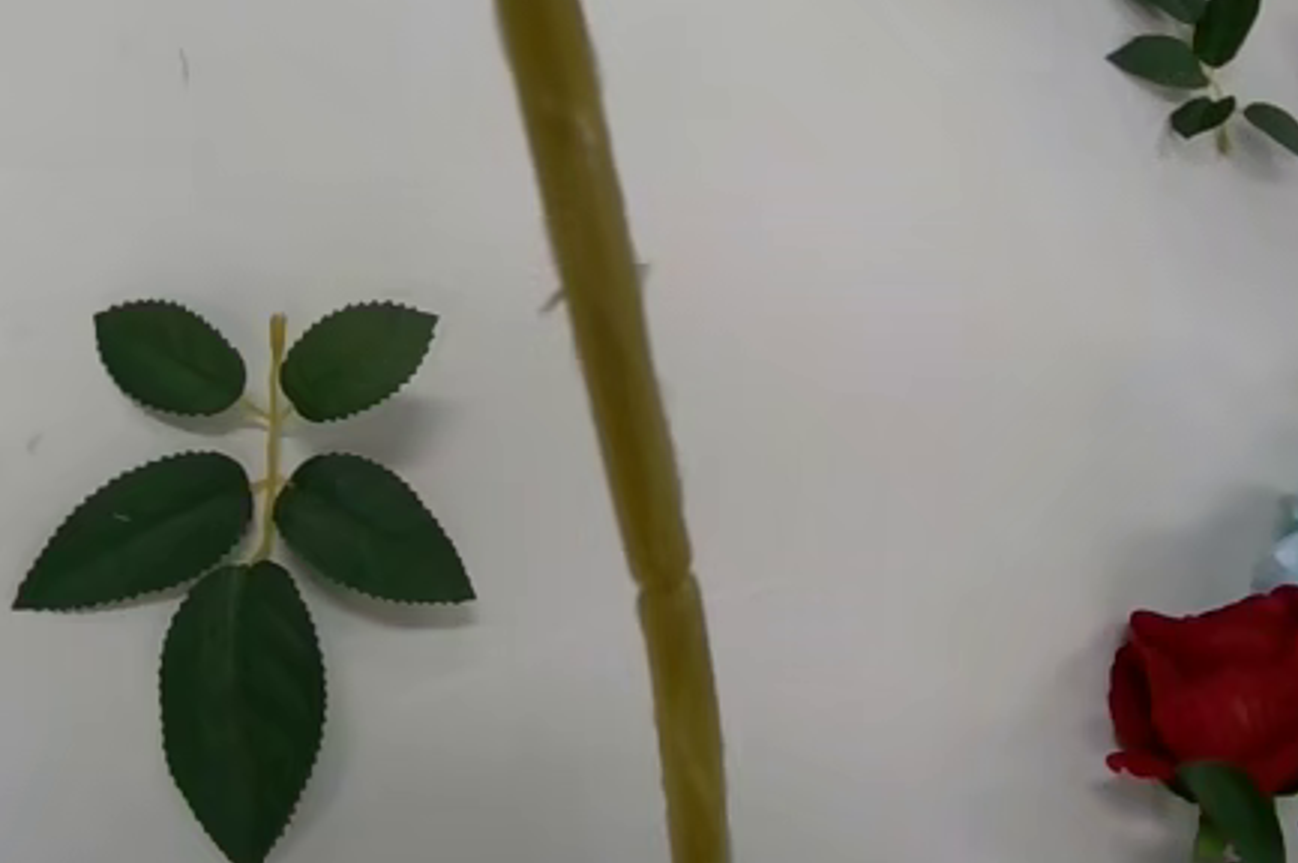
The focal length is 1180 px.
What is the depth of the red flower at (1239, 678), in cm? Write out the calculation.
True size ≈ 5.1 cm
Endpoints: (1239, 603), (1239, 765)
Size in the image = 765 - 603 = 162 px
Depth = focal length · true size / size in the image = 1180 · 5.1 / 162 = 37.1 cm
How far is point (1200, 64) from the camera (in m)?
0.583
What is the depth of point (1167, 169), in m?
0.549
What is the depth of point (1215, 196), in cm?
55.6
